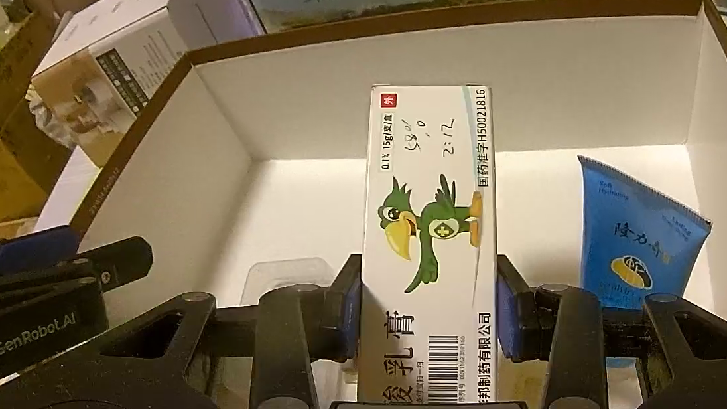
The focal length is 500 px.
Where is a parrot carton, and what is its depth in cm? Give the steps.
Location: (427, 327)
Edge pixels: (363, 243), (495, 244)
Size in the image = √((495 − 363)² + (244 − 243)²) = 132 px
True size ≈ 3.4 cm
Distance from the camera = focal length × true size ÷ size in the image = 500 × 3.4 ÷ 132 = 12.9 cm
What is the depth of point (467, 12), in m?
0.267
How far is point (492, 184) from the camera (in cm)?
13.0
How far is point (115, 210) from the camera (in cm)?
25.3
